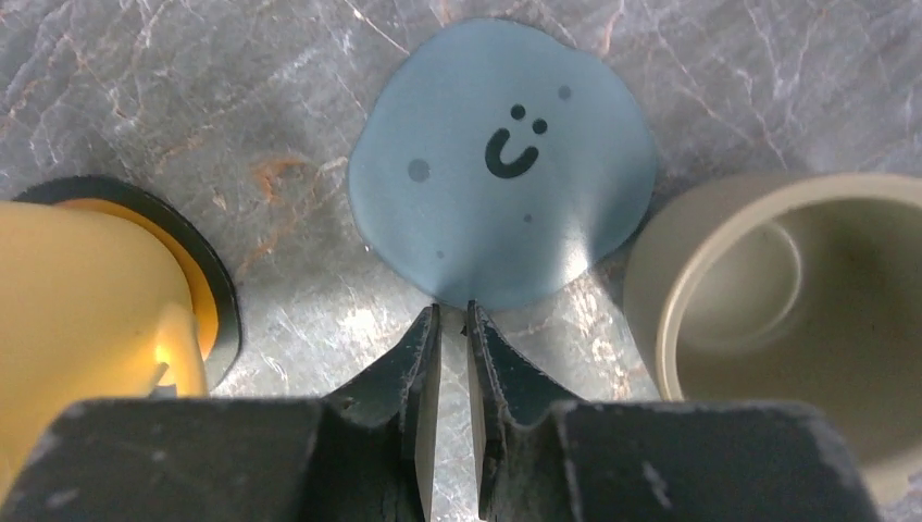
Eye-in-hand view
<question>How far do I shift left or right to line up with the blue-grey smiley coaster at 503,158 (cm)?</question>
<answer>Right 1.5 cm.</answer>
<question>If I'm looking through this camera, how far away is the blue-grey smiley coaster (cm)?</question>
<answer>Around 13.8 cm.</answer>
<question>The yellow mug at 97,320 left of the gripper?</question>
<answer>Yes.</answer>
